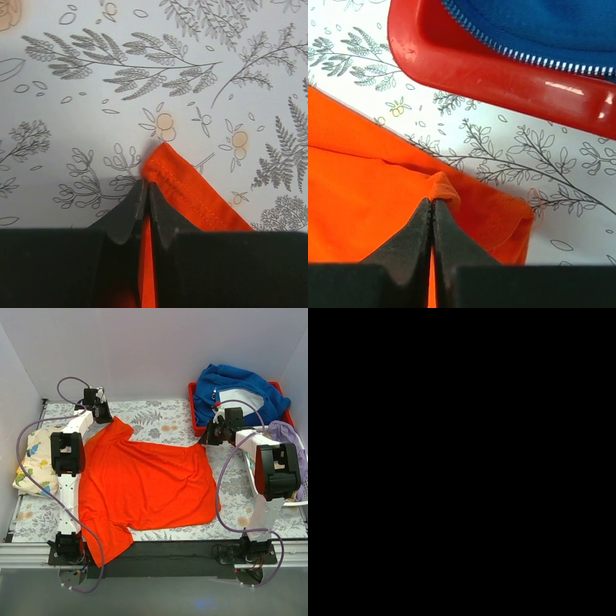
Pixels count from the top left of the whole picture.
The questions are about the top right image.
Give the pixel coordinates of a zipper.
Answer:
(566,66)

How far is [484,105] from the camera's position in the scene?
0.617ft

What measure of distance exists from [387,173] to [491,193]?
6.8cm

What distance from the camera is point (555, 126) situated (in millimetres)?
174

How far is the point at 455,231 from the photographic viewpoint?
0.340 feet

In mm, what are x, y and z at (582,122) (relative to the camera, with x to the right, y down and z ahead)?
(32, -8, 95)

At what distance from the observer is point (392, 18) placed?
0.377 feet

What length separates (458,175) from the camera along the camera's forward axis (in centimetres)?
19.5

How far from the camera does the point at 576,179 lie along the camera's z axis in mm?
172

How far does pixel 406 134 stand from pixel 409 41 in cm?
10.3

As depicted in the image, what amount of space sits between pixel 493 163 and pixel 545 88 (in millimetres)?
95

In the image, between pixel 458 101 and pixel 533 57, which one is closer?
pixel 533 57

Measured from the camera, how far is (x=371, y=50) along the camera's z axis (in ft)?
0.709

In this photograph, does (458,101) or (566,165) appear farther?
(458,101)

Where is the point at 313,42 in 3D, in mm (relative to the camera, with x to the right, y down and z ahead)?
(-105, -79, 236)

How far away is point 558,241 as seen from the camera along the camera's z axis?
17.9 cm

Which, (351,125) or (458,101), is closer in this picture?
(458,101)

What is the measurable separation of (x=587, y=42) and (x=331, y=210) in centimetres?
19.2
